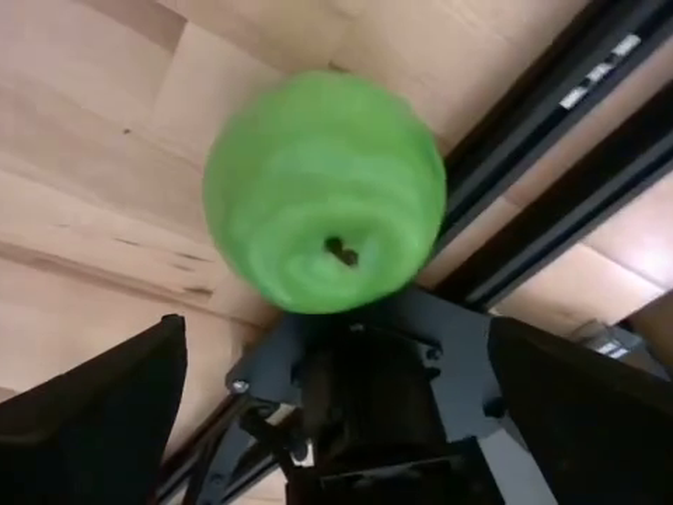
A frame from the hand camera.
Query: How much farther off is the spot at column 654, row 188 than the spot at column 31, row 219?
1: 38 millimetres
2: 62 millimetres
3: 100 millimetres
Result: 1: 38 millimetres
